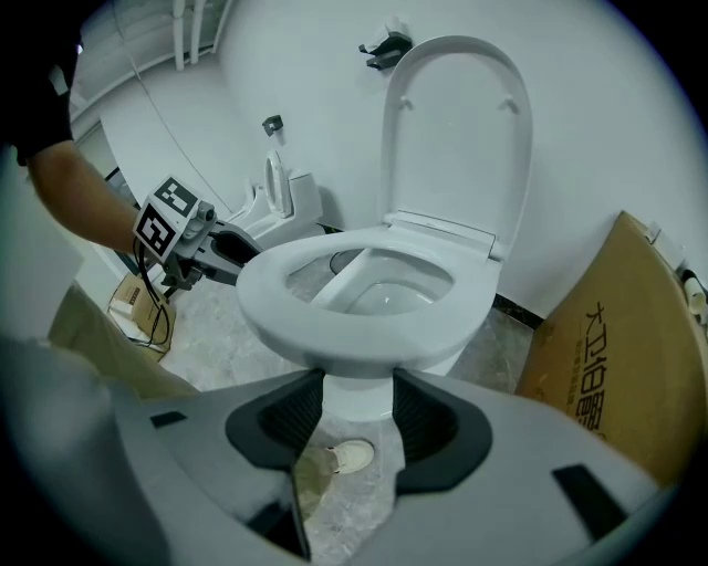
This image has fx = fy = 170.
Q1. Range to point (383, 274)? (Unit: cm)
A1. roughly 51.7 centimeters

Q2. how far between point (509, 262) and point (225, 266)
(Unit: cm)
A2. roughly 91.6 centimeters

Q3. I'd like the distance from the camera to point (330, 148). (Unit: cm)
A3. roughly 88.0 centimeters

Q4. Depth difference? point (425, 180) vs. point (225, 266). (Unit: cm)
A4. roughly 21.8 centimeters

Q5. What's the depth to point (509, 262)? (Unit: cm)
A5. roughly 56.3 centimeters

